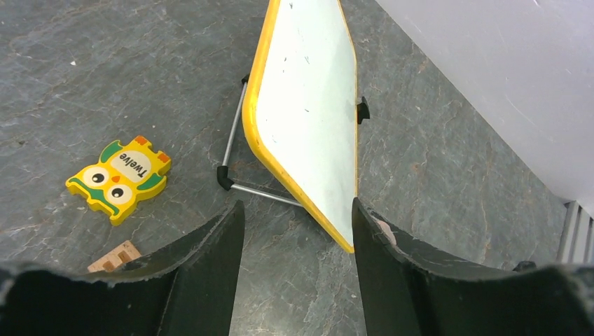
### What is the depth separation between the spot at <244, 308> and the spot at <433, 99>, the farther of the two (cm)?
about 27.5 cm

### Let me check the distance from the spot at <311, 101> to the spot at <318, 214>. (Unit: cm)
about 8.5 cm

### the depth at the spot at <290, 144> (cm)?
about 18.4 cm

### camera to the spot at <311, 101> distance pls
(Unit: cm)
about 23.0 cm

